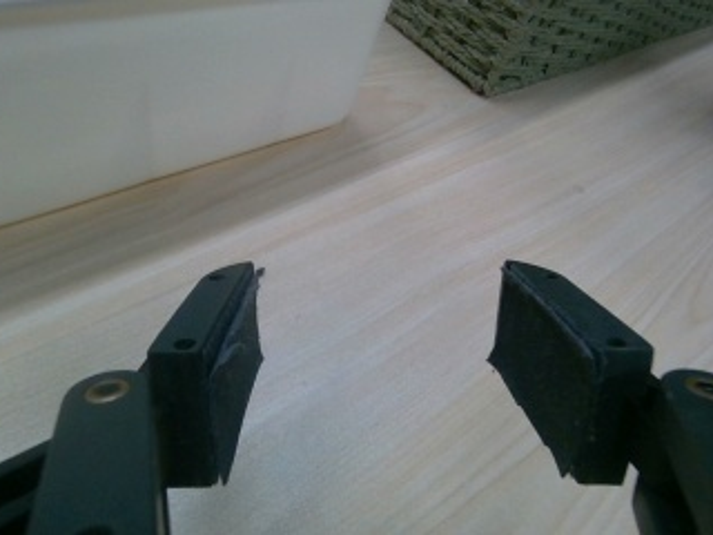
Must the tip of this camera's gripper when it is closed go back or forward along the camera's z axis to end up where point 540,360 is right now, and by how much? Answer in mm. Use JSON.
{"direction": "back", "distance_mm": 27}

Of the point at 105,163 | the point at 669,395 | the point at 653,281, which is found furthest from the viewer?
the point at 653,281

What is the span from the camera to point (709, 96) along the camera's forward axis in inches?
14.85

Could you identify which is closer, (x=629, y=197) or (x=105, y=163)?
(x=105, y=163)

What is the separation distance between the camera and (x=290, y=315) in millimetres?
166

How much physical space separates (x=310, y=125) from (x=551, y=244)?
4.84 inches

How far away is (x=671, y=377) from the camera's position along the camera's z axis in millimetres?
70

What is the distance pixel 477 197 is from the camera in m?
0.232

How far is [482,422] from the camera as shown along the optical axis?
0.162 metres

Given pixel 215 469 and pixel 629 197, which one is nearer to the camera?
pixel 215 469

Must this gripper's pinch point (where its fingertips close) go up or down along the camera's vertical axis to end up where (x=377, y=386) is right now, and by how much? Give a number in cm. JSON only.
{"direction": "down", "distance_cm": 3.2}

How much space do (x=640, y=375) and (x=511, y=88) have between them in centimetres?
26.7

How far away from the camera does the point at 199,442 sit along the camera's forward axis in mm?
72

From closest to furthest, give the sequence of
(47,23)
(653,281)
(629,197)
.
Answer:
(47,23)
(653,281)
(629,197)

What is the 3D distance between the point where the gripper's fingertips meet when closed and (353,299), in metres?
0.064

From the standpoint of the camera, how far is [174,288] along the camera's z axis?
16.0 centimetres

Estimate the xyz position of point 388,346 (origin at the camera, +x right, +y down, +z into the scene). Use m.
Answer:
(0.011, 0.028, 0.169)

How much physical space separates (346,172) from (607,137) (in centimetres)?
18.1

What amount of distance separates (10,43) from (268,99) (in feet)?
0.297

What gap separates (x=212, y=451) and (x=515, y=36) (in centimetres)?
26.5

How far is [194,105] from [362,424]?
4.80 inches

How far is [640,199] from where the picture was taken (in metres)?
0.268

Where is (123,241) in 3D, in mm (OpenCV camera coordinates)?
(-82, -9, 165)

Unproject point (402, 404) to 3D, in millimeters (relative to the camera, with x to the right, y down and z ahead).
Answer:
(15, 44, 158)

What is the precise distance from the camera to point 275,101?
191 mm

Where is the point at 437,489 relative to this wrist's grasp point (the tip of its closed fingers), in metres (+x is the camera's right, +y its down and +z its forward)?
(0.020, 0.058, 0.031)
